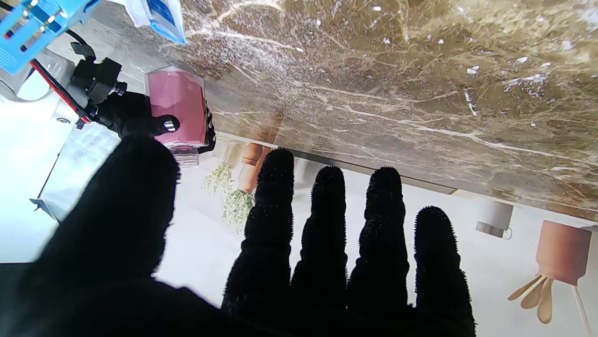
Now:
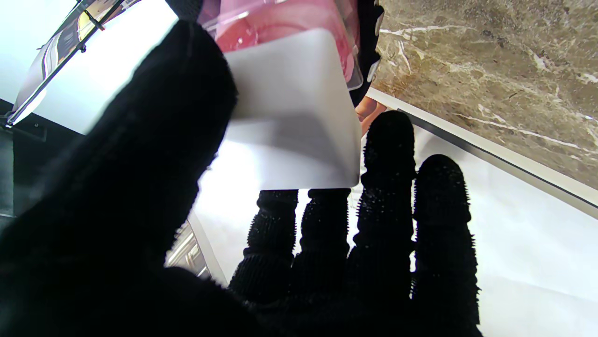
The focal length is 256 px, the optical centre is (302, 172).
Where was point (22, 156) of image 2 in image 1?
out of view
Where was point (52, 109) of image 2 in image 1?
out of view
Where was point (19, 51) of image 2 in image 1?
out of view
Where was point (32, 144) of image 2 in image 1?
out of view
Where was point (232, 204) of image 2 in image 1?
[170, 272]
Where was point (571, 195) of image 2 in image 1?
hidden
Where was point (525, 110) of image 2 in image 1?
[327, 144]
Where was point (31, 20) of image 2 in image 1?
out of view
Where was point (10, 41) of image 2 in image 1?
out of view
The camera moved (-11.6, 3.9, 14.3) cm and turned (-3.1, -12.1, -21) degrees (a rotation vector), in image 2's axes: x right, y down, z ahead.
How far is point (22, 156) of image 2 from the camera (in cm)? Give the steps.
Match in image 1: out of view, so can't triangulate
Estimated depth ≈ 296.1 cm
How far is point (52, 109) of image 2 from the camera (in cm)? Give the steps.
Match in image 1: out of view, so can't triangulate
Estimated depth ≈ 291.8 cm
